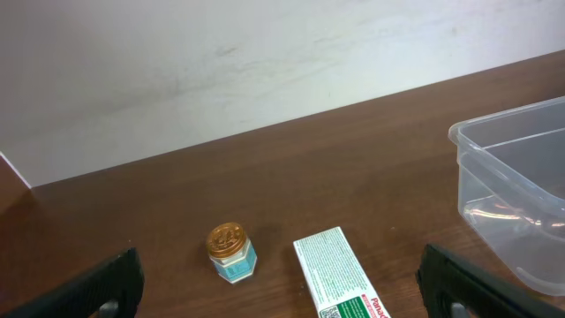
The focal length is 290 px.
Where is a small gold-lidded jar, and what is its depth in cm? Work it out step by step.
Location: (228, 243)
Edges: (218, 226), (244, 277)
Size in the image = sqrt((244 - 218)^2 + (277 - 226)^2) = 57 px
Physical size ≈ 5.9 cm
Distance from the camera = focal length * physical size / size in the image = 290 * 5.9 / 57 = 30.0 cm
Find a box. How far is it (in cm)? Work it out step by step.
Location: (342, 291)
Edges: (310, 290), (363, 271)
Size in the image = sqrt((363 - 310)^2 + (290 - 271)^2) = 56 px
Physical size ≈ 4.7 cm
Distance from the camera = focal length * physical size / size in the image = 290 * 4.7 / 56 = 24.3 cm
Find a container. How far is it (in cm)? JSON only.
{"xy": [508, 141], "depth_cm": 28.1}
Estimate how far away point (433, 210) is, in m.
0.319
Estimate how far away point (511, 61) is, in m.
0.605
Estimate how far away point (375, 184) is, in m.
0.381
